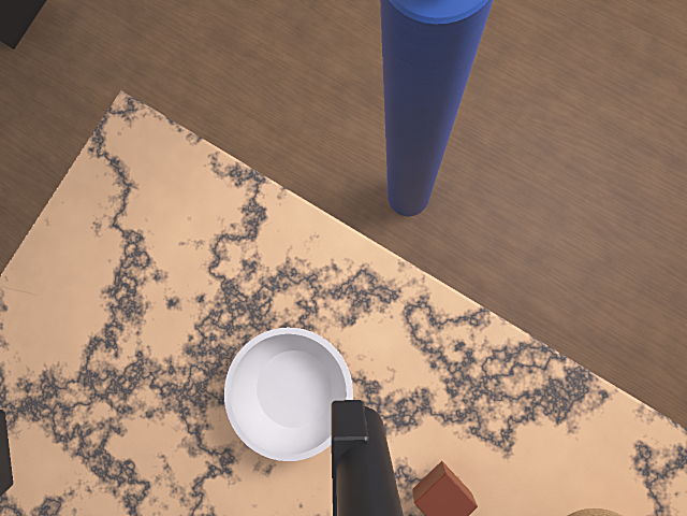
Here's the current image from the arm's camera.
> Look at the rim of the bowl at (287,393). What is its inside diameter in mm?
80 millimetres.
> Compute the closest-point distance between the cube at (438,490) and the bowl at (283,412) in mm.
64 millimetres.
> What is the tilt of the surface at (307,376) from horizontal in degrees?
0 deg.
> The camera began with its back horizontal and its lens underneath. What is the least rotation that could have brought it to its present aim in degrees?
8 deg.
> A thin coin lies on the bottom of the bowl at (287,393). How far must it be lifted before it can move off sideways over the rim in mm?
22 millimetres.
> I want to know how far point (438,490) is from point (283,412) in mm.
117 millimetres.
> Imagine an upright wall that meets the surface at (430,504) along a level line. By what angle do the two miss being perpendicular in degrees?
0 deg.
